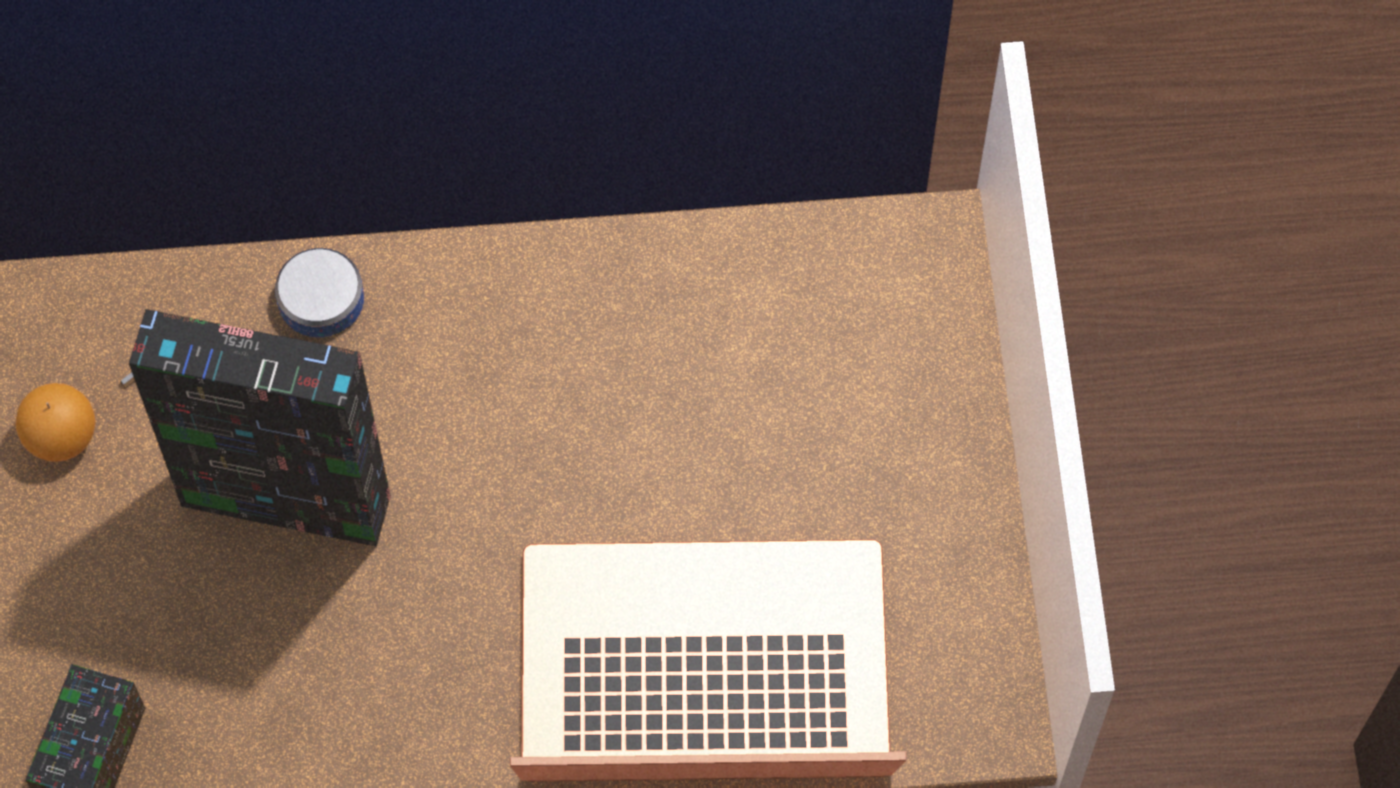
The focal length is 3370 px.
* **the point at (1191, 457) compared to the point at (777, 681), nearer:** the point at (777, 681)
* **the laptop at (704, 661) camera distance:** 3.15 m
* **more distant of the can at (319, 292) / the point at (791, 96):** the point at (791, 96)
* **the box at (263, 426) camera distance:** 2.99 m
* **closest between the point at (1112, 666) and the point at (61, 785):** the point at (61, 785)
* **depth to the point at (14, 191):** 3.85 m
* **measured depth of the point at (676, 66):** 3.71 m
